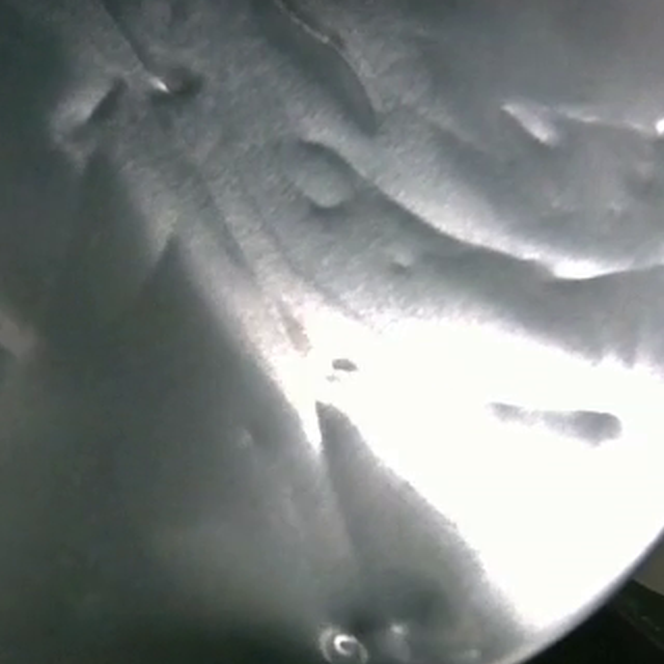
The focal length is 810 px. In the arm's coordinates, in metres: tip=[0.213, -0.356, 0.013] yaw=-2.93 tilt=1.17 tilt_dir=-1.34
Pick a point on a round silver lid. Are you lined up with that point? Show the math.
Round silver lid: at (214, 339)
Going straight down, the gripper lands at: (264, 547)
Gap right in the picture ~ 0.000 m
Gap up in the picture ~ 0.000 m
Picture right, in the arm's axes = (cos(yaw), sin(yaw)) = (cos(-2.93), sin(-2.93)) = (-0.978, -0.210)
Picture up, in the arm's axes = (-sin(yaw), cos(yaw)) = (0.210, -0.978)
Move = gap right * picture right + gap up * picture up = 0.000 * (-0.978, -0.210) + 0.000 * (0.210, -0.978) = (0.000, 0.000) m
Target = tip + move = (0.213, -0.356) + (0.000, 0.000) = (0.213, -0.356) m
Length of the move = sqrt(0.000**2 + 0.000**2) = 0.000 m
Lined up (within 0.02 m)? 0.000 < 0.02, so yes
